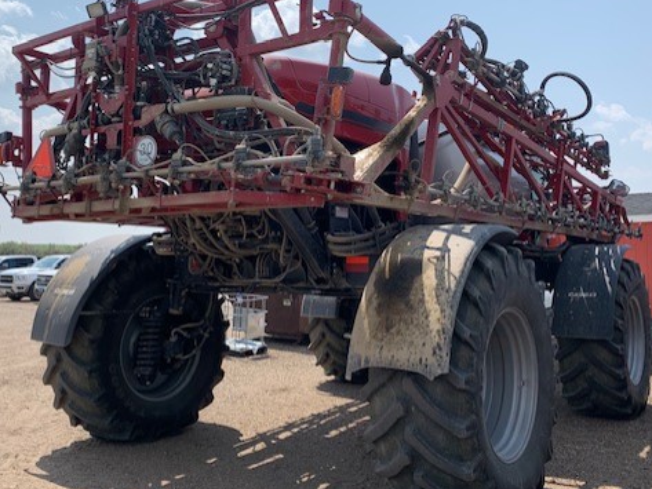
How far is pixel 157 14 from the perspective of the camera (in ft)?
14.2

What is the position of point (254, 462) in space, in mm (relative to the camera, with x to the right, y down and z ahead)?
(-536, 1621, 5143)

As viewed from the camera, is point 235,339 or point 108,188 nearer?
point 108,188

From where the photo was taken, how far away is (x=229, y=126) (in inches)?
172

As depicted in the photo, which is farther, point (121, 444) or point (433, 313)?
point (121, 444)

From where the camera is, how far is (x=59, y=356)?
511 cm

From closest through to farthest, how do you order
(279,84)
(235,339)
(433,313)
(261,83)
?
(433,313) < (261,83) < (279,84) < (235,339)

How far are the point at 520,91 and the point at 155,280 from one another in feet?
12.3

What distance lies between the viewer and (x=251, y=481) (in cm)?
469

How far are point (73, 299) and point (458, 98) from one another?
3329 mm

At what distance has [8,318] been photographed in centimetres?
1668

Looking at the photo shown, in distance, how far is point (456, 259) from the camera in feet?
12.4

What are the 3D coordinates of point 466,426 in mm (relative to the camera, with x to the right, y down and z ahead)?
(706, 912, 3466)

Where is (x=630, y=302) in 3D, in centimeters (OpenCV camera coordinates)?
(314, 59, 705)

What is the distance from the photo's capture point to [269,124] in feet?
13.7

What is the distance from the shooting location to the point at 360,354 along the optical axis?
365 centimetres

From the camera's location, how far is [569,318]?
6176 millimetres

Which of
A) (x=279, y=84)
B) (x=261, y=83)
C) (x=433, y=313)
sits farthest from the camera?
(x=279, y=84)

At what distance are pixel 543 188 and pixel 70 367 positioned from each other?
16.6 feet

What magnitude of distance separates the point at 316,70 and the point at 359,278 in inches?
63.0

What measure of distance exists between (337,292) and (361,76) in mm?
1754

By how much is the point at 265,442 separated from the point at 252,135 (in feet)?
9.32

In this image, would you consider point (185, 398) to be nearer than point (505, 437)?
No
